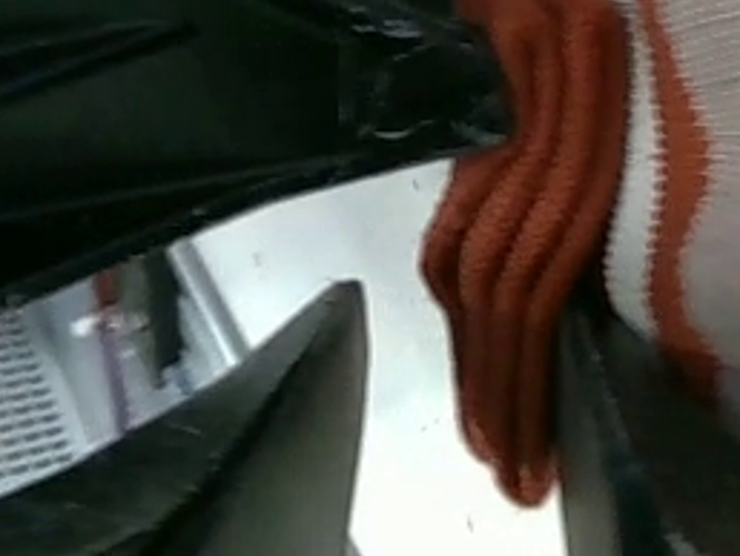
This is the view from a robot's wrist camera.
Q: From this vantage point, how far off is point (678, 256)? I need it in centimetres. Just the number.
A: 12.4
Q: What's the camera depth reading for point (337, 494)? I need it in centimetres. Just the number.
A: 14.1
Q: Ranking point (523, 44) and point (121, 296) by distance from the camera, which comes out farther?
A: point (121, 296)
